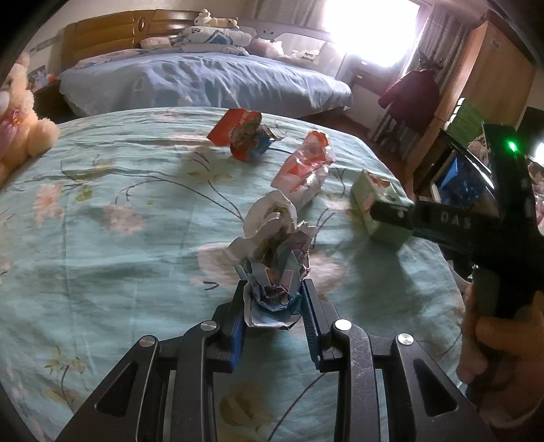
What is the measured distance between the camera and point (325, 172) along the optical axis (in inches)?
7.75

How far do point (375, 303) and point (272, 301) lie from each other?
104 millimetres

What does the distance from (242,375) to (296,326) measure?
47 mm

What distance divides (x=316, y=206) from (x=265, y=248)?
120 mm

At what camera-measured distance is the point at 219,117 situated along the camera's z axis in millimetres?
290

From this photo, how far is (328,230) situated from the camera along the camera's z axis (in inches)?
7.43

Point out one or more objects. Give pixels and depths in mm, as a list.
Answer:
- crumpled paper (274, 258): 100 mm

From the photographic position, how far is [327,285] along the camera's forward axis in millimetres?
151

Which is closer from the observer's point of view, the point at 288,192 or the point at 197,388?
the point at 197,388

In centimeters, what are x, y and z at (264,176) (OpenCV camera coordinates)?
(-1.2, -6.0, 21.4)

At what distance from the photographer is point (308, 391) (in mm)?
99

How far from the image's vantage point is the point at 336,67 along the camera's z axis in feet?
4.48

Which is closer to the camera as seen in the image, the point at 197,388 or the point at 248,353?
the point at 197,388

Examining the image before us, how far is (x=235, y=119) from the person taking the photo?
220 millimetres

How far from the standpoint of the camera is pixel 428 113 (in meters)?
1.38

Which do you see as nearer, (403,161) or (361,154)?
(361,154)

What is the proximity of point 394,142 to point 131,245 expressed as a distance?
2.60 meters

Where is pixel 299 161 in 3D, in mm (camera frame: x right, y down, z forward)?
(22, -68, 188)
